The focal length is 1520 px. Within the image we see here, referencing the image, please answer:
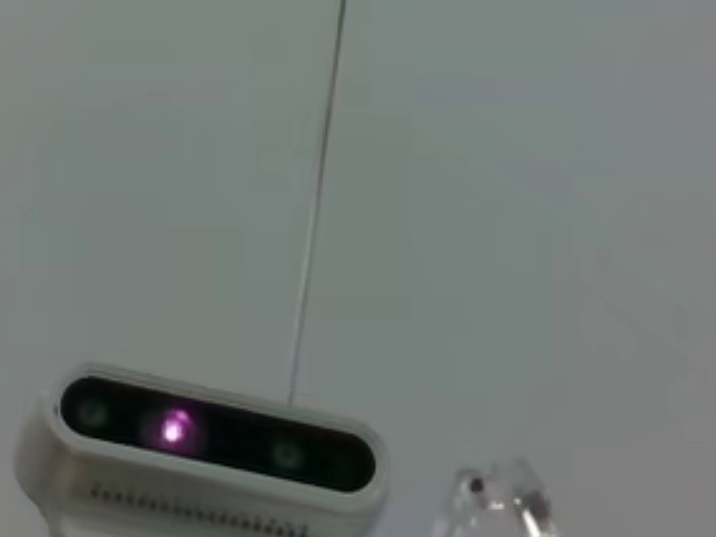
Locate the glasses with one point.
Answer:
(538, 525)

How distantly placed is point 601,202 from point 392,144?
0.11m

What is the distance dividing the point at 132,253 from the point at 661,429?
11.18 inches

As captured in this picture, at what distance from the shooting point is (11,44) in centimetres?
76.8

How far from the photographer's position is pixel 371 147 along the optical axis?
31.19 inches

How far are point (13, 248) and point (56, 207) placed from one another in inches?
1.16

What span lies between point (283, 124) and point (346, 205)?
2.09 inches

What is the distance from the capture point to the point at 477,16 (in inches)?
31.93

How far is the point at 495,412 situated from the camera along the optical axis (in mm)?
782

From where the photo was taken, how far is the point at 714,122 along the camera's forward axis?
82.6cm

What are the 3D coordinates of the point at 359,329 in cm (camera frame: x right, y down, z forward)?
(0.1, 3.1, 77.8)

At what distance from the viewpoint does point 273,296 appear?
0.77 meters

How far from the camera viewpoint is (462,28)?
80.9cm

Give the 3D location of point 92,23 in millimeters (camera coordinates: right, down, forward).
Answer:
(-137, -126, 776)

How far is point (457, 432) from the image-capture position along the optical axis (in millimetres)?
778
